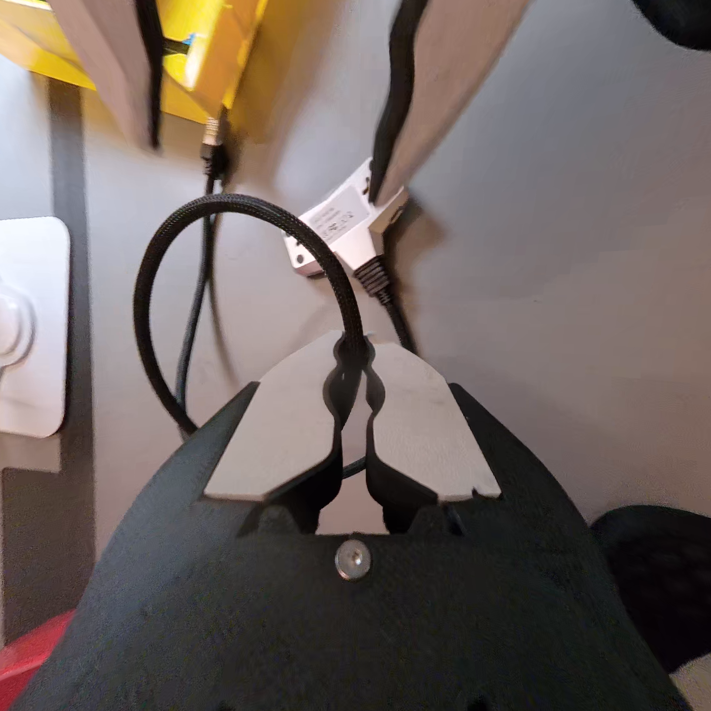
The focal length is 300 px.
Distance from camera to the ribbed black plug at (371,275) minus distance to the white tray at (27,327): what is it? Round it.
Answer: -10 centimeters
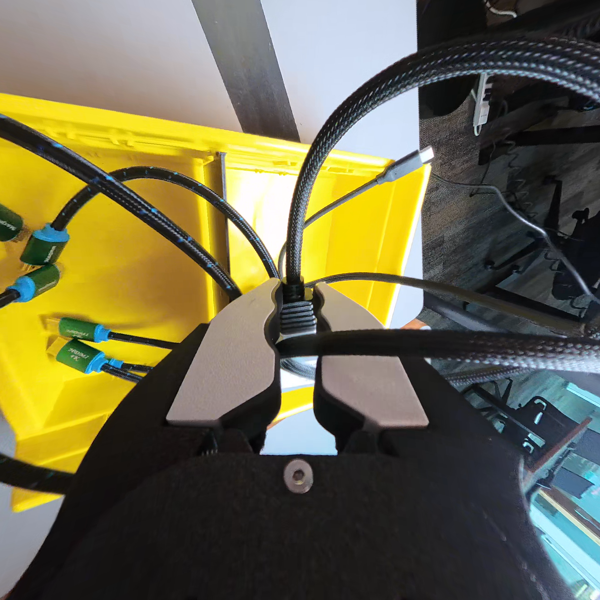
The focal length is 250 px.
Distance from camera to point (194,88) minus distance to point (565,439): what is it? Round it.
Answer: -184 centimeters
